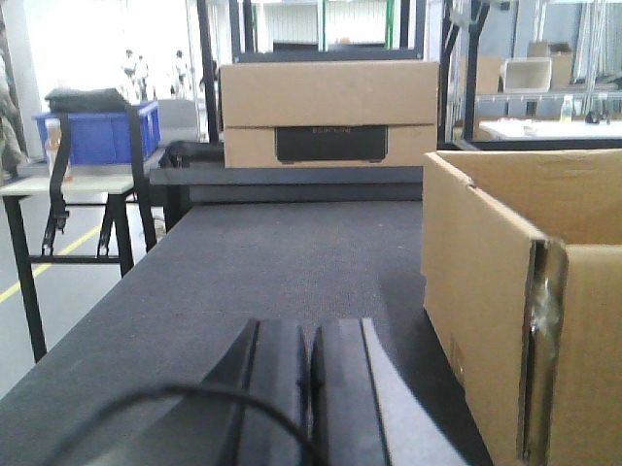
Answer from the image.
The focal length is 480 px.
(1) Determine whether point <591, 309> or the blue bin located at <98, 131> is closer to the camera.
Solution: point <591, 309>
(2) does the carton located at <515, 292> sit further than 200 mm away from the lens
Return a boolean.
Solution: true
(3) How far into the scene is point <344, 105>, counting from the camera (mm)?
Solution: 994
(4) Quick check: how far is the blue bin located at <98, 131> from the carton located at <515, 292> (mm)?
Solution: 1422
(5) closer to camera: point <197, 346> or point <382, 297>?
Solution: point <197, 346>
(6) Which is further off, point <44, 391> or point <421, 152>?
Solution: point <421, 152>
